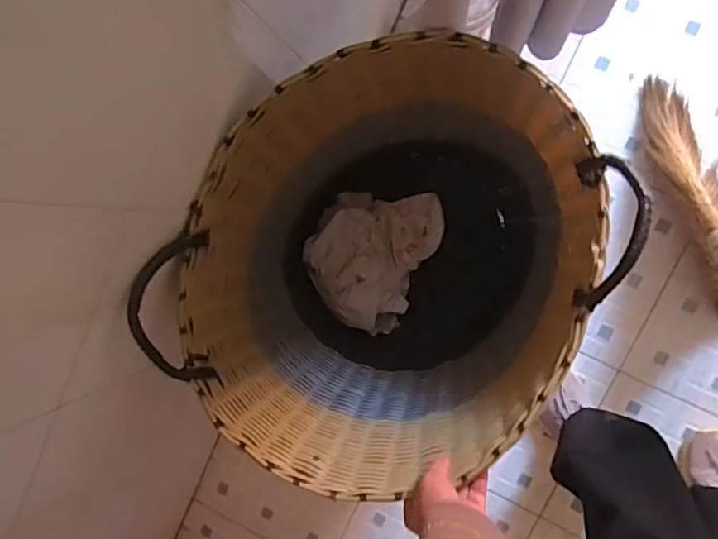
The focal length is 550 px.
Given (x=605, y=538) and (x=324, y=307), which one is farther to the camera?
(x=324, y=307)

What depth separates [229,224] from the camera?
0.638m

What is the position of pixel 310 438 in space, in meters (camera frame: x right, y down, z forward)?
(-0.057, 0.199, 0.648)

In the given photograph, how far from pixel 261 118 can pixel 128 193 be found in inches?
6.03

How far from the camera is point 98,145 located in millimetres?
527

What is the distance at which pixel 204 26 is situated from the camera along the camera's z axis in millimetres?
672

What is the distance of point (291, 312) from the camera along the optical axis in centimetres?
85.4

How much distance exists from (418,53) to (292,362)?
0.440 m

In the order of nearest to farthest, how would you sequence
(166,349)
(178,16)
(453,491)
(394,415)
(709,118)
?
1. (453,491)
2. (166,349)
3. (178,16)
4. (394,415)
5. (709,118)

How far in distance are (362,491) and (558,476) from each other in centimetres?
46.3

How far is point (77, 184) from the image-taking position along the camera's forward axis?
49.0 cm

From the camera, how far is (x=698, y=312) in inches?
36.07

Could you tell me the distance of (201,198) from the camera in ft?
1.849

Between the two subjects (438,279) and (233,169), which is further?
(438,279)

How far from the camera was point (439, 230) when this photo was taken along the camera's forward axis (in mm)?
960

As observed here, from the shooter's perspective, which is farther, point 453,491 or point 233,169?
point 233,169

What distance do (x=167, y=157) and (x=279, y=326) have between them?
0.303m

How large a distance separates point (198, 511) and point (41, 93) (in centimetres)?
89.9

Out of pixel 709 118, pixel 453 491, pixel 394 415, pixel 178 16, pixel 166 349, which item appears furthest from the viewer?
pixel 709 118

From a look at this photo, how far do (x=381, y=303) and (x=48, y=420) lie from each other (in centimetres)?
52.1

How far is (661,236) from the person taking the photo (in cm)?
92.1

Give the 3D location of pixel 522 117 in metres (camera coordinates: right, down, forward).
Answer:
(0.177, -0.165, 0.598)

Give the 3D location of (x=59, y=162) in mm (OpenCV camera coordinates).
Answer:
(-260, -93, 477)
